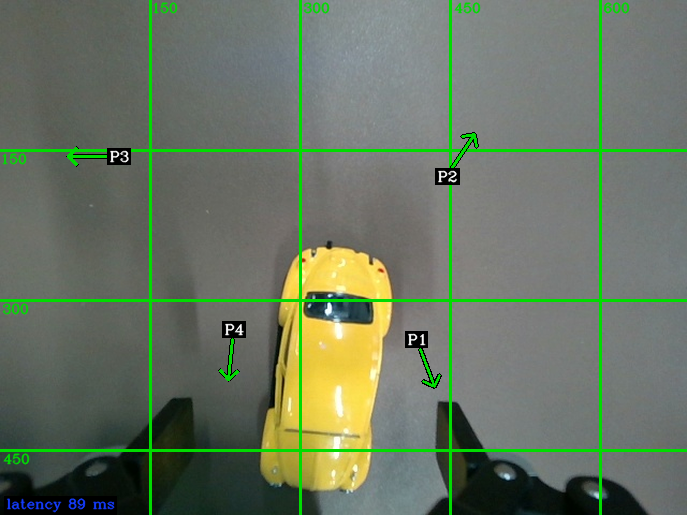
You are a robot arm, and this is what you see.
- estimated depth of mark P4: 7.2 inches.
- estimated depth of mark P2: 7.1 inches.
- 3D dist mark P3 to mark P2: 6.7 inches.
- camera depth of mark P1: 7.5 inches.
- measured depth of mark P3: 6.6 inches.
